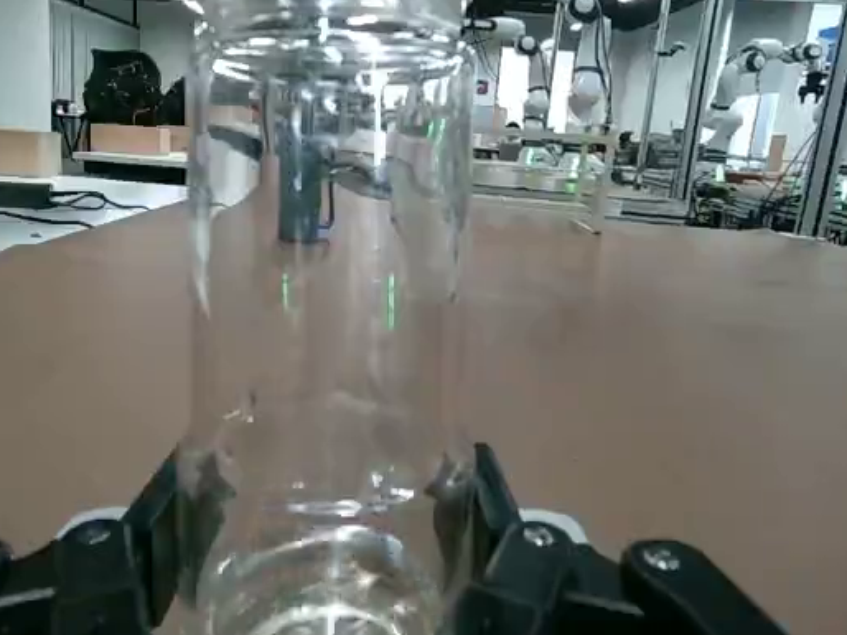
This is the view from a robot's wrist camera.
The straight-line distance between the gripper tips and the bottle at 325,464 is 0.058 m.
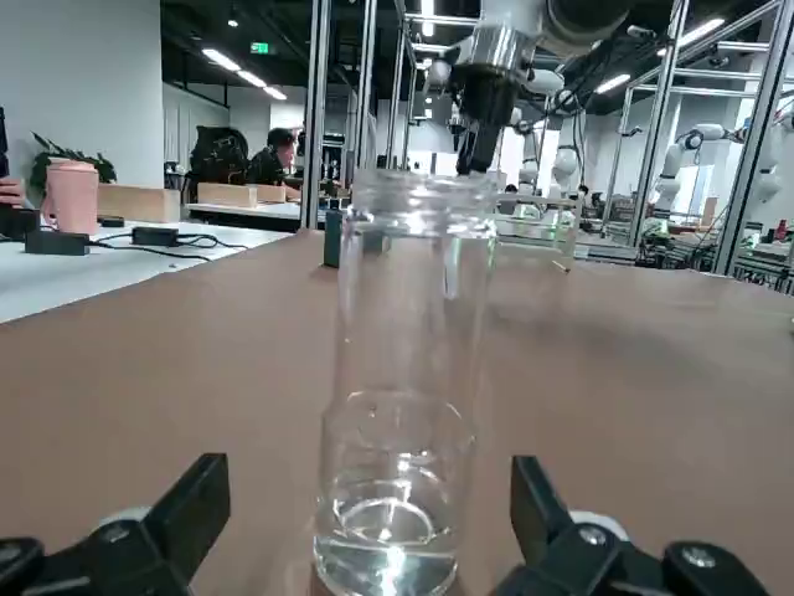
The straight-line distance between the gripper tips and the bottle at 417,232 is 0.074 m.
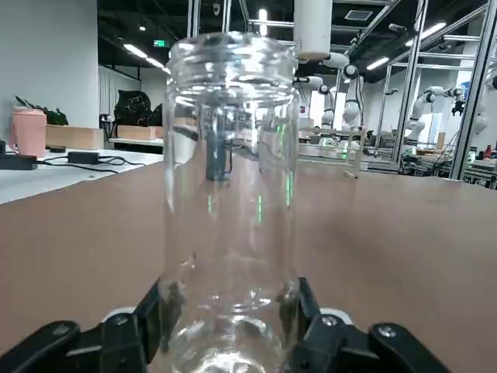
The straight-line distance between the gripper tips and the bottle at 228,287 is 0.053 m.
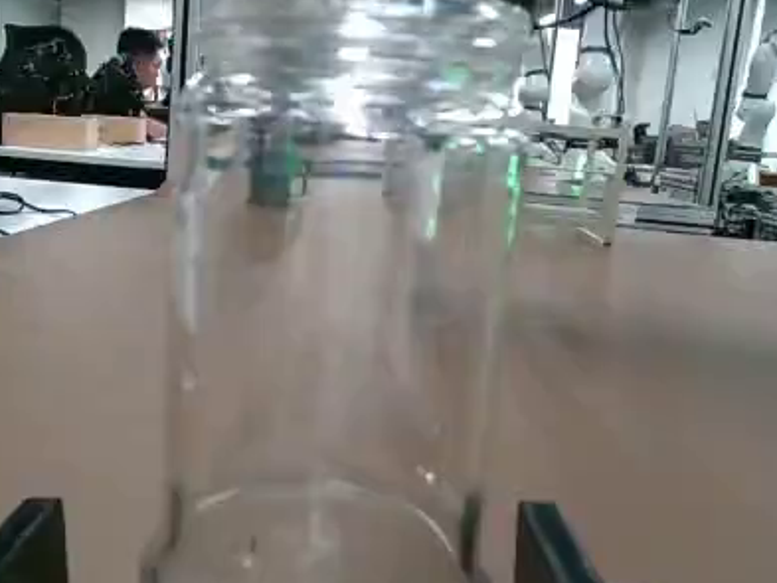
The straight-line distance between the gripper tips and the bottle at 345,157 is 0.089 m.
